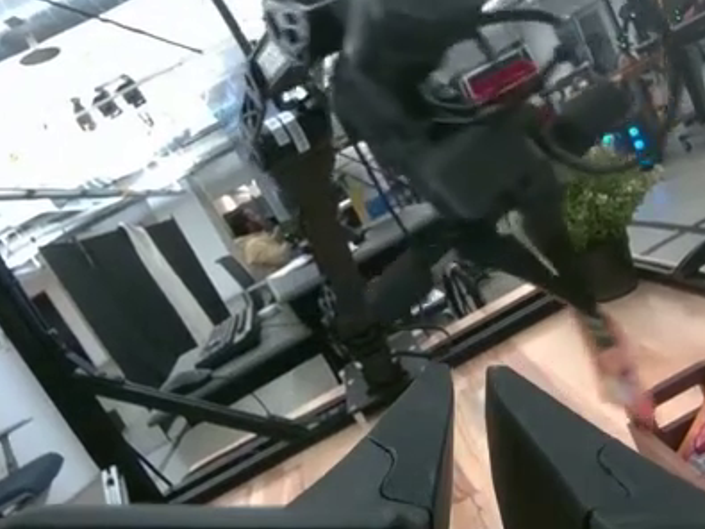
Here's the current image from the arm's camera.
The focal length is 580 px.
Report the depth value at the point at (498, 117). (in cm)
28.7 cm
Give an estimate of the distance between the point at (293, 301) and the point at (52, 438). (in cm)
327.6 cm
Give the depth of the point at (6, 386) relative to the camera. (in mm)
3778 mm
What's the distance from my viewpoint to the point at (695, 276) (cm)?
61.6 cm
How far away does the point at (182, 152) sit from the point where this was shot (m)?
4.264 m
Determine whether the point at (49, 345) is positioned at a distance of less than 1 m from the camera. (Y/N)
Y
